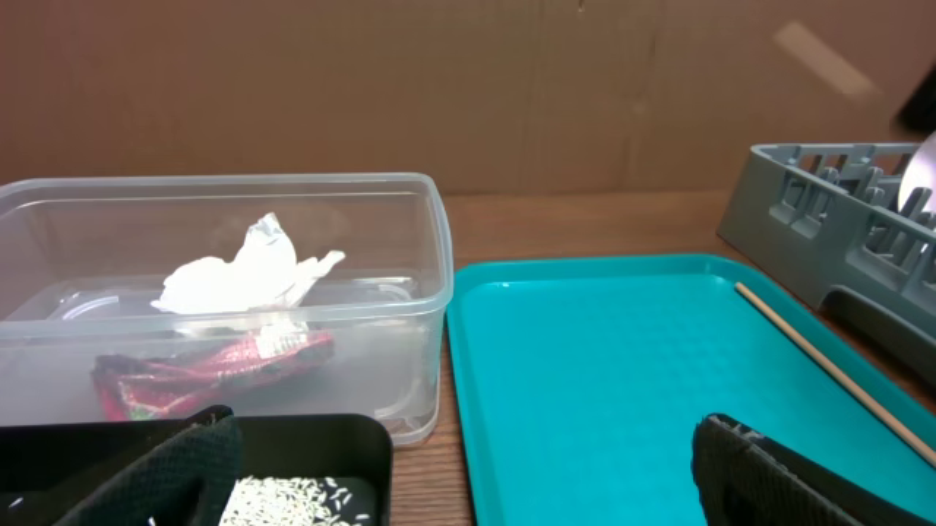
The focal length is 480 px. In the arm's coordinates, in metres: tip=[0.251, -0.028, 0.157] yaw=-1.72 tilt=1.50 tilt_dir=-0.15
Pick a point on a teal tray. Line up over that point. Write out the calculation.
Teal tray: pixel (612, 348)
Spot straight below the gripper: below the image
Offset right in the image: about 0.119 m
Offset up in the image: about 0.224 m
Image right, in the arm's axes = (cos(yaw), sin(yaw)) = (cos(-1.72), sin(-1.72)) = (-0.149, -0.989)
Image up, in the arm's axes = (-sin(yaw), cos(yaw)) = (0.989, -0.149)
Move = offset right * image right + offset up * image up = 0.119 * (-0.149, -0.989) + 0.224 * (0.989, -0.149) = (0.204, -0.151) m
Goal = tip + move = (0.251, -0.028) + (0.204, -0.151) = (0.455, -0.179) m
Length of the move = sqrt(0.204^2 + (-0.151)^2) = 0.254 m
Lined up to begin with (within 0.02 m)? 0.254 >= 0.02, so no
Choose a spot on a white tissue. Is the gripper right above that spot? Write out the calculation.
White tissue: pixel (261, 282)
Spot straight below the gripper: below the image
Offset right in the image: about -0.147 m
Offset up in the image: about 0.224 m
Image right, in the arm's axes = (cos(yaw), sin(yaw)) = (cos(-1.72), sin(-1.72)) = (-0.149, -0.989)
Image up, in the arm's axes = (-sin(yaw), cos(yaw)) = (0.989, -0.149)
Move = offset right * image right + offset up * image up = -0.147 * (-0.149, -0.989) + 0.224 * (0.989, -0.149) = (0.243, 0.112) m
Goal = tip + move = (0.251, -0.028) + (0.243, 0.112) = (0.494, 0.084) m
Length of the move = sqrt(0.243^2 + 0.112^2) = 0.268 m
Lined up (within 0.02 m)? 0.268 >= 0.02, so no
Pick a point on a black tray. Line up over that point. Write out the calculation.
Black tray: pixel (337, 446)
Spot straight below the gripper: below the image
Offset right in the image: about -0.064 m
Offset up in the image: about 0.106 m
Image right, in the arm's axes = (cos(yaw), sin(yaw)) = (cos(-1.72), sin(-1.72)) = (-0.149, -0.989)
Image up, in the arm's axes = (-sin(yaw), cos(yaw)) = (0.989, -0.149)
Move = offset right * image right + offset up * image up = -0.064 * (-0.149, -0.989) + 0.106 * (0.989, -0.149) = (0.114, 0.048) m
Goal = tip + move = (0.251, -0.028) + (0.114, 0.048) = (0.365, 0.020) m
Length of the move = sqrt(0.114^2 + 0.048^2) = 0.124 m
Lined up to begin with (within 0.02 m)? 0.124 >= 0.02, so no
